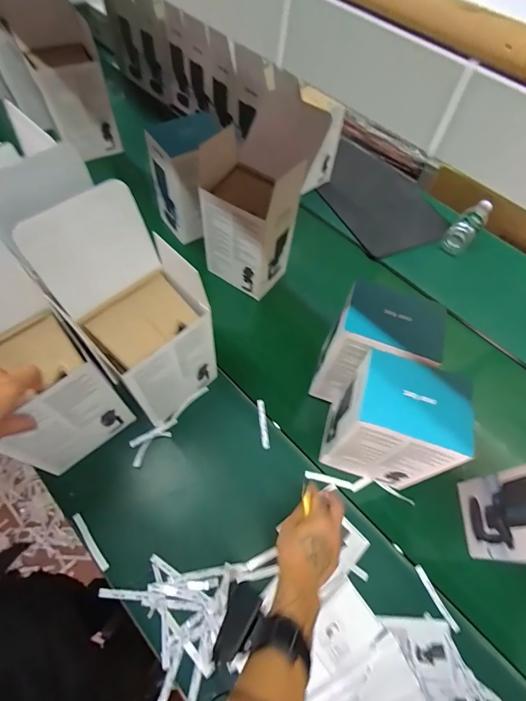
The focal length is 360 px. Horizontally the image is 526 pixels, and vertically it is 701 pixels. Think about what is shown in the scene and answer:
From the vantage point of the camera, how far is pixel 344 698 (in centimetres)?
47.2

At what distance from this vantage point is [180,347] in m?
0.51

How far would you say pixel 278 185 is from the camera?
587 mm

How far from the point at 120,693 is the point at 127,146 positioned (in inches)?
53.78

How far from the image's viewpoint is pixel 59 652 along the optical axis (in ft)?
1.44

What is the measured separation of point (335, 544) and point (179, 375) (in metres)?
0.33

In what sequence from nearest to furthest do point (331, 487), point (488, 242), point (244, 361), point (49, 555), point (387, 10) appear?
point (387, 10), point (331, 487), point (244, 361), point (488, 242), point (49, 555)

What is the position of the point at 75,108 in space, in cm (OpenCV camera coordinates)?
(-48.1, -62.3, 90.3)

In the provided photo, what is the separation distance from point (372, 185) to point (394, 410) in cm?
71.8

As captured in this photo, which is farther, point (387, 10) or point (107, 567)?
point (107, 567)

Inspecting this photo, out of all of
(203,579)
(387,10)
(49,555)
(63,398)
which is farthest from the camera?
(49,555)

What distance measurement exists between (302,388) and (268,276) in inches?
10.12

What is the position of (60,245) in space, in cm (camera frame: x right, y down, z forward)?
(-25.9, -13.4, 45.6)

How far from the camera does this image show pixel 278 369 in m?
0.76

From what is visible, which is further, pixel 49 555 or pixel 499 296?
pixel 49 555

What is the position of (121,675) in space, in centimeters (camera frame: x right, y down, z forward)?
(-20.4, 46.8, 53.4)

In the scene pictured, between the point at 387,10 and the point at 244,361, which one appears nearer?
the point at 387,10

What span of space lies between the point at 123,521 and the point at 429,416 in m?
0.49

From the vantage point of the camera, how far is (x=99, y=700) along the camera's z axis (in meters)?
0.45

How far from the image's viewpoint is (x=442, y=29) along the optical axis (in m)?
0.14

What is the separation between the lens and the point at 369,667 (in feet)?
1.61

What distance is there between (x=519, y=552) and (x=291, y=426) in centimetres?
42.4

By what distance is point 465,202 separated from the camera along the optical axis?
46.07 inches
